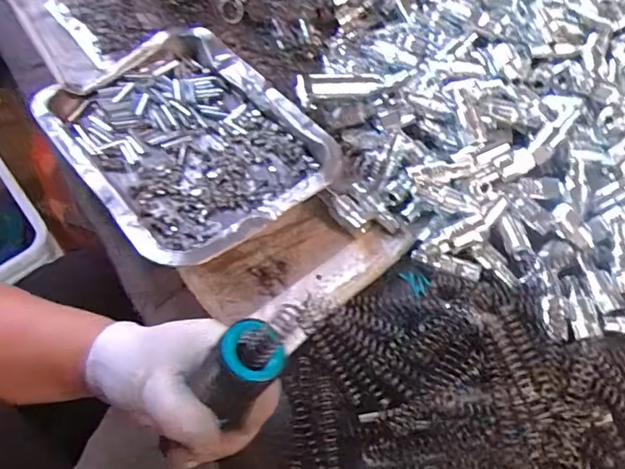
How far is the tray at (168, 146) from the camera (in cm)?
48.1
